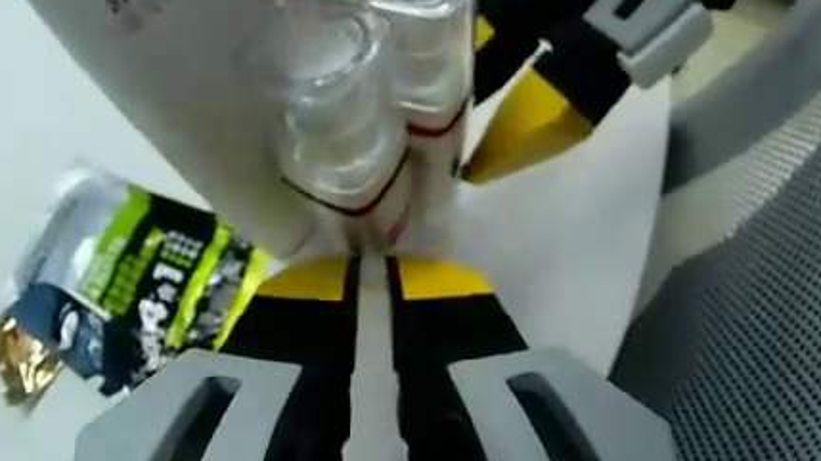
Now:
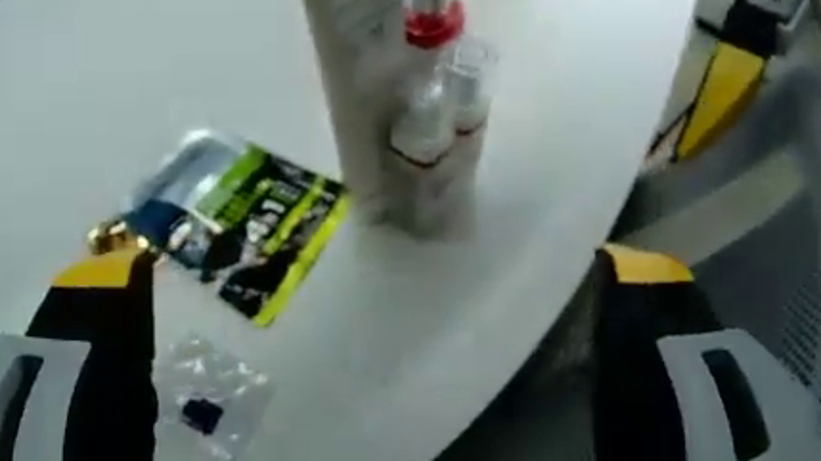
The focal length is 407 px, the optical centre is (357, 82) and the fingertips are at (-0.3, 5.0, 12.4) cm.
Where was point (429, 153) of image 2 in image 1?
[359, 187]
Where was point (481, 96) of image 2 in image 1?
[458, 54]
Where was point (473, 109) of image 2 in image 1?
[445, 85]
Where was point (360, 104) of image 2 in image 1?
[201, 115]
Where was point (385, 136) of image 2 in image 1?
[273, 167]
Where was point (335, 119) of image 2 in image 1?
[165, 150]
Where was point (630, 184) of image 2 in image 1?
[666, 138]
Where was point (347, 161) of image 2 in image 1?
[222, 208]
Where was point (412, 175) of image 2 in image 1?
[343, 224]
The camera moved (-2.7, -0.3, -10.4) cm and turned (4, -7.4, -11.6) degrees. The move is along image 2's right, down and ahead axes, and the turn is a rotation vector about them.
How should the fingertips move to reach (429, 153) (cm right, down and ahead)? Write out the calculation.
Same point in image 1: (359, 187)
Lens distortion: small
Without the rotation = (359, 187) rotated by (-4, 7.4, 11.6) degrees = (387, 222)
Shift in y = 222 - 153 = 69 px
Pixels from centre = 222 - 82 = 140 px
Depth = (focal length * move down - pixels from centre * move ahead) / shift = (407 * (-0.3) - 140 * (-10.4)) / 69 = (-122.1 - (-1456)) / 69 = 1333.9 / 69 = 19.3 cm
Right of the camera = (x - centre x) * depth / focal length = (429 - 357) * 19.3 / 407 = 3.4 cm
Down from the camera = (y - centre y) * depth / focal length = (153 - 82) * 19.3 / 407 = 3.4 cm
From the fingertips = (right, down, depth) - fingertips = (3.4, 3.4, 19.3) - (-0.3, 5.0, 12.4) = (3.7, -1.6, 6.9) cm
Between the fingers? no
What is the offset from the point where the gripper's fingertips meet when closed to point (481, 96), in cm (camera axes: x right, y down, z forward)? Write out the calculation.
Same point in image 1: (458, 54)
Lens distortion: too large to triangulate
Estimated depth ≈ 20.1 cm
Right of the camera ≈ 6.3 cm
Down from the camera ≈ 0.7 cm
From the fingertips = (right, down, depth) - fingertips = (6.3, 0.7, 20.1) - (-0.3, 5.0, 12.4) = (6.6, -4.3, 7.7) cm
Between the fingers? no
